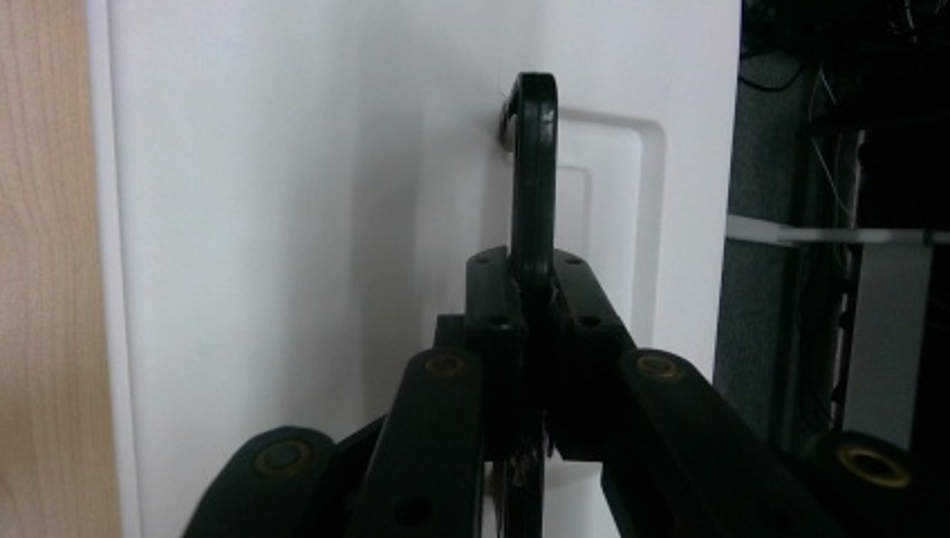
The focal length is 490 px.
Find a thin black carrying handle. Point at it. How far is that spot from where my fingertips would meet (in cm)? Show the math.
Where the fingertips would meet: pixel (512, 296), depth ≈ 11.2 cm
Thin black carrying handle: pixel (529, 108), depth ≈ 8.8 cm
Ahead = object depth − fingertip depth = 8.8 − 11.2 = -2.4 cm
Right of the fingertips ≈ 0.1 cm
Down from the fingertips ≈ -3.5 cm
Total distance = √(ahead² + right² + down²) = √((-2.4)² + 0.1² + (-3.5)²) = 4.2 cm
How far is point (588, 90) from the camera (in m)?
0.19
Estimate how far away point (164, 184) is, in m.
0.13
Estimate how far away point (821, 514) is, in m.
0.05
